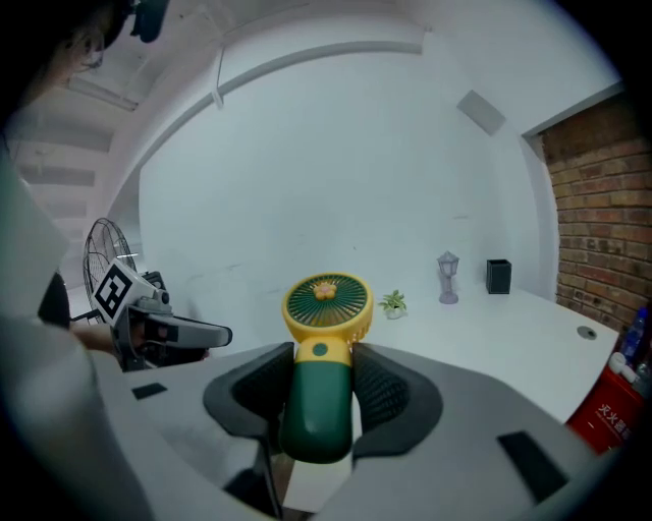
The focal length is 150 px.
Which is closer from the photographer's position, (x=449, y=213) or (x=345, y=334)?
(x=345, y=334)

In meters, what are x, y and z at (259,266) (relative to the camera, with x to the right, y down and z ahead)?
(-0.295, 0.016, 0.649)

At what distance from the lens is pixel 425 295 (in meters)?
0.57

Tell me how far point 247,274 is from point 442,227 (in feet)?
2.85

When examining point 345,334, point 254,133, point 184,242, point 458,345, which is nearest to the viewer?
point 345,334

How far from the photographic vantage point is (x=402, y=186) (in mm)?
525

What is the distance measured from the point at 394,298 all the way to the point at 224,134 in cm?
109.9

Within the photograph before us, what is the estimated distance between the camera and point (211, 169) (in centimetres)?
61.4

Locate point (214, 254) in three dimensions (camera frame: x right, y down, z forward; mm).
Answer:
(-561, -39, 675)

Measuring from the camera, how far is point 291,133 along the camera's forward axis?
542 millimetres

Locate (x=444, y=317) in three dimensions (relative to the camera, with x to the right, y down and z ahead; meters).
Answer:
(0.381, 0.178, 0.405)

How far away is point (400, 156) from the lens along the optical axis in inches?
19.91

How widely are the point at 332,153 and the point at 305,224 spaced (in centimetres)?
31.2

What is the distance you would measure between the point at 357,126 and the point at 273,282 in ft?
2.48

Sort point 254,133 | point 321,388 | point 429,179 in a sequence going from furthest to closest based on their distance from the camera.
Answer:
point 254,133, point 429,179, point 321,388

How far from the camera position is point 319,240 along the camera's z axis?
1.970 ft

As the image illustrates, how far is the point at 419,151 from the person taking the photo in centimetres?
49.0

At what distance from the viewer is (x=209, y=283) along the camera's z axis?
0.70 metres

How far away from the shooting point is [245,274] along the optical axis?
2.181ft

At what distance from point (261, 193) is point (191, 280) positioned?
65.9 cm

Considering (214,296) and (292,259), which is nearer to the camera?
(292,259)

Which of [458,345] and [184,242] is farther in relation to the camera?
[184,242]

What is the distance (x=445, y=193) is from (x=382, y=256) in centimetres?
37.9
